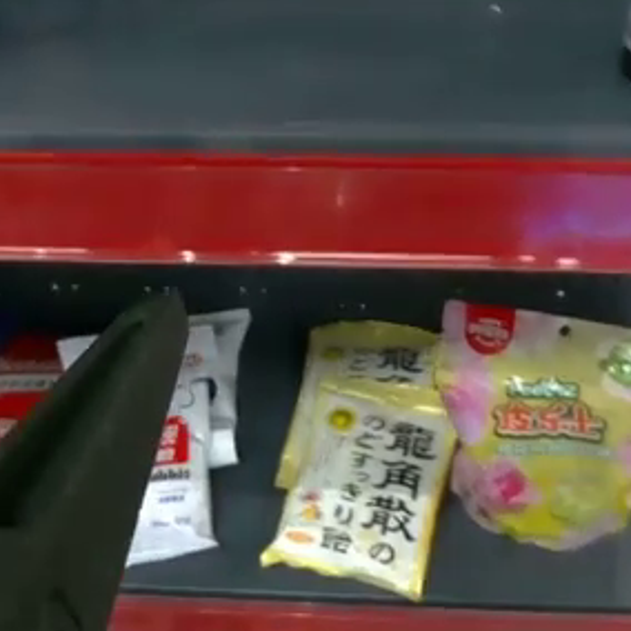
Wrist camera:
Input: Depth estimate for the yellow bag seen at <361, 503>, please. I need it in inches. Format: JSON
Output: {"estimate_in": 24.4}
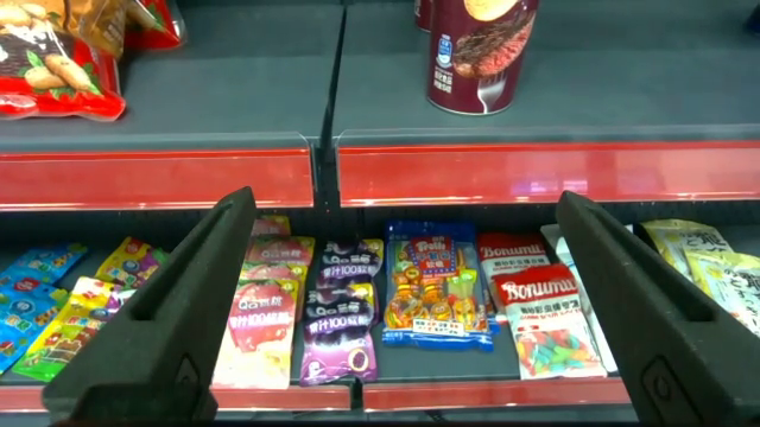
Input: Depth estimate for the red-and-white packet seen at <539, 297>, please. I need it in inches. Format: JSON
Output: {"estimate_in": 23.9}
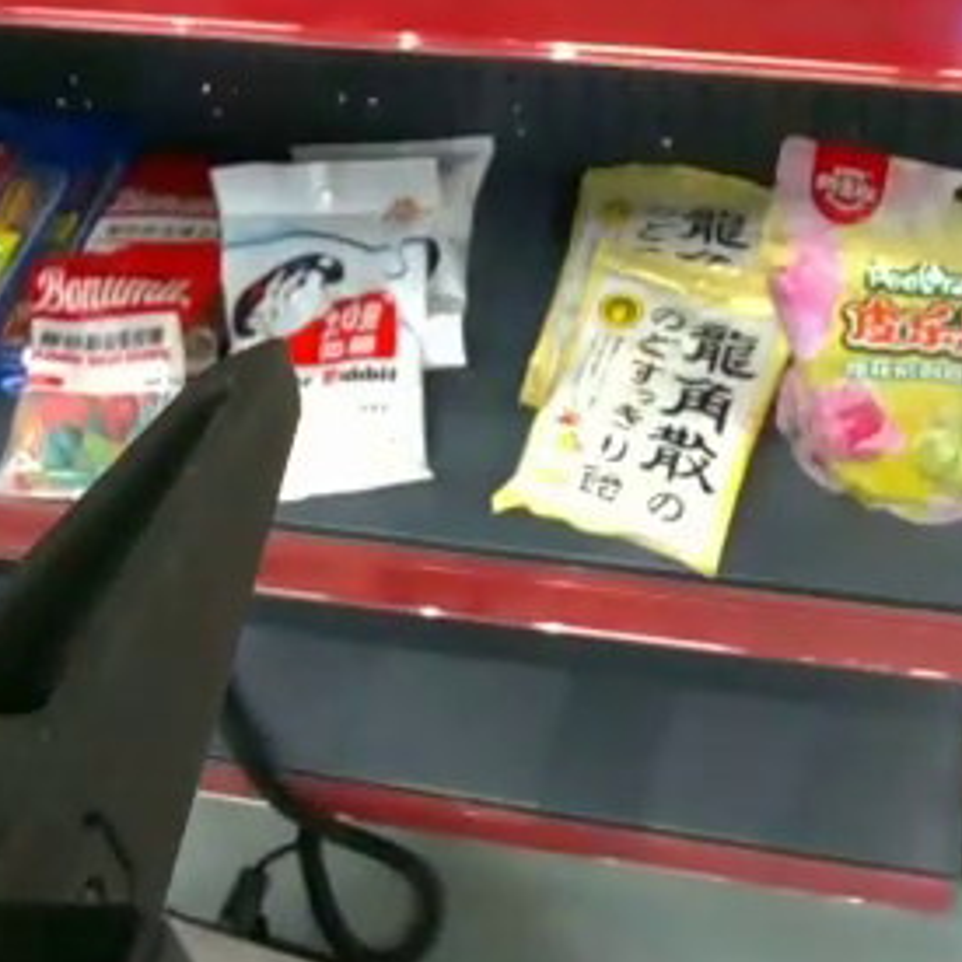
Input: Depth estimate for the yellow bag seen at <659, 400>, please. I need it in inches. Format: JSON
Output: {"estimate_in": 26.8}
